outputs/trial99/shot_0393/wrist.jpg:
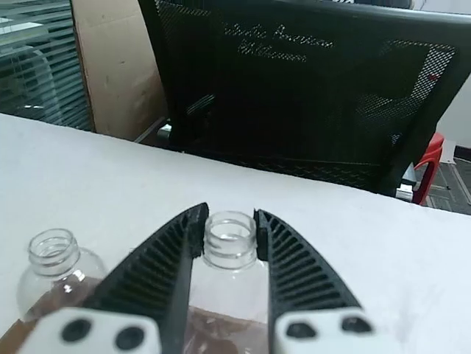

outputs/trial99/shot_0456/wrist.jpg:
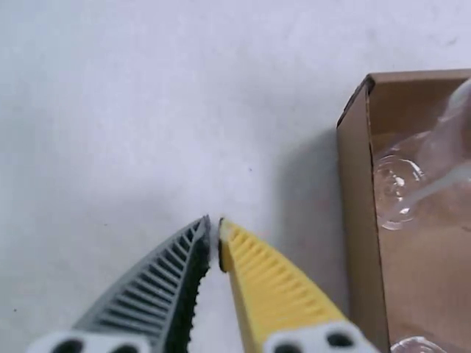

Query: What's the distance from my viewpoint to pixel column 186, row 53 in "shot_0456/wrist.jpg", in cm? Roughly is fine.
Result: 20 cm
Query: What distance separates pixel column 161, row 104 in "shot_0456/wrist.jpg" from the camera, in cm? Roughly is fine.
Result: 19 cm
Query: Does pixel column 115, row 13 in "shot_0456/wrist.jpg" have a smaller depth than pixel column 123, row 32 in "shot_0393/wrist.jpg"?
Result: yes
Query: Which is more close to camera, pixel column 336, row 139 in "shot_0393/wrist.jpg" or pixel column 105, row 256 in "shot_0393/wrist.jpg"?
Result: pixel column 105, row 256 in "shot_0393/wrist.jpg"
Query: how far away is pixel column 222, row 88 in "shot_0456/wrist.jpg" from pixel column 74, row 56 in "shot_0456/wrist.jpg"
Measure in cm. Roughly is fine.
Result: 9 cm
